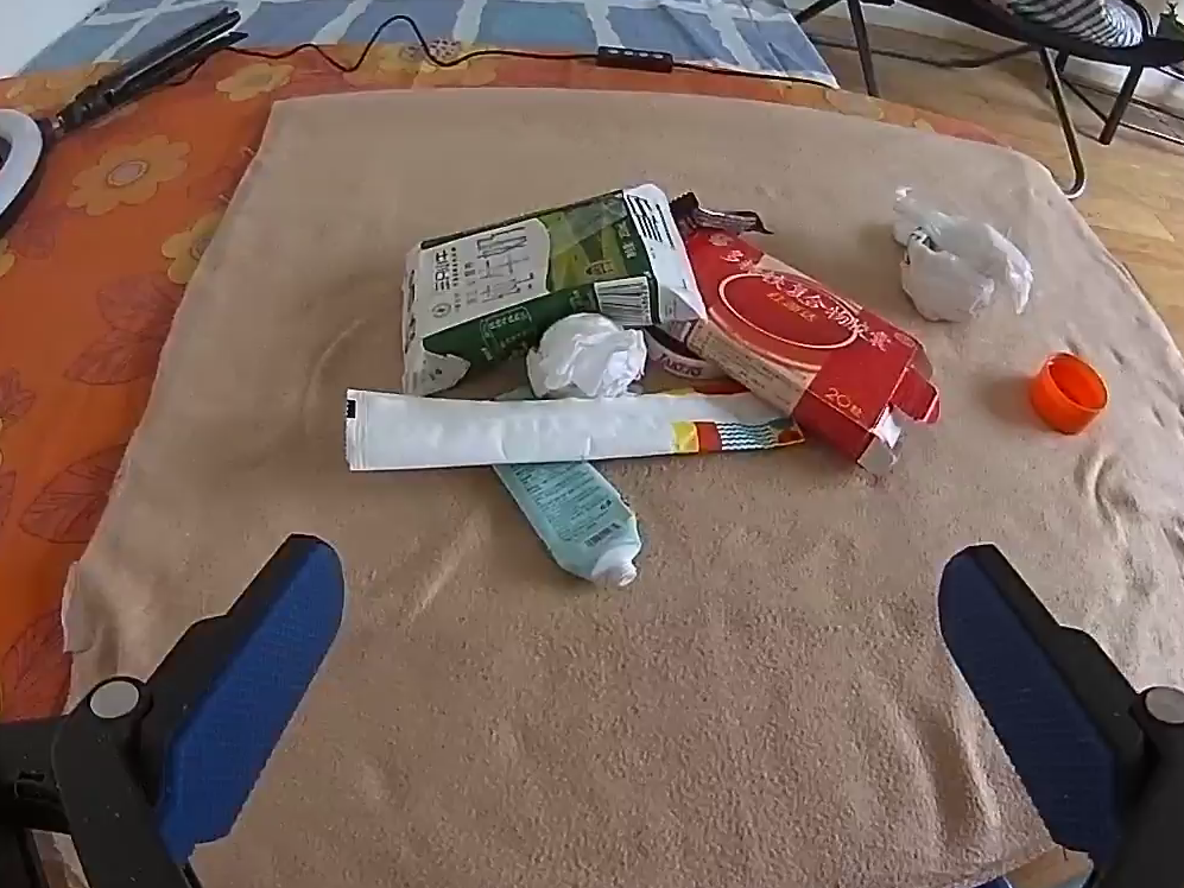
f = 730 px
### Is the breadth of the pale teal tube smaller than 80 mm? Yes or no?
Yes

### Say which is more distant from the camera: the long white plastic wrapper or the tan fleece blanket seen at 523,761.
long white plastic wrapper

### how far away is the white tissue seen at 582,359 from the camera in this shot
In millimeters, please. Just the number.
282

